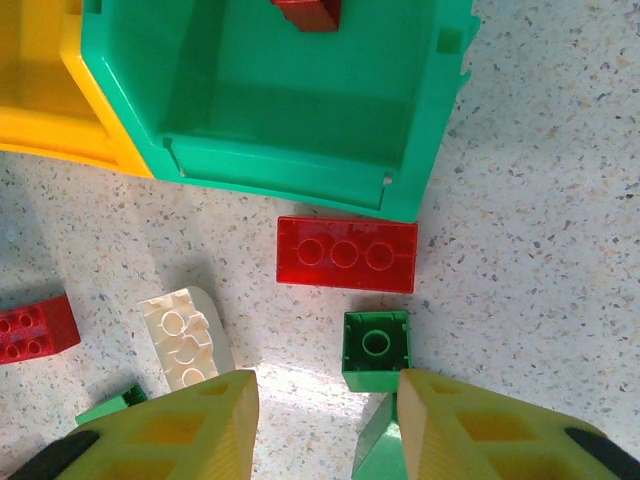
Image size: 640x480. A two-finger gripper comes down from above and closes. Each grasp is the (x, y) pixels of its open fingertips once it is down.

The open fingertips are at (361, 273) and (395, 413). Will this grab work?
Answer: No

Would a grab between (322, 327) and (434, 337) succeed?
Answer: Yes

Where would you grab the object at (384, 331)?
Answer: [[326, 348], [434, 346]]

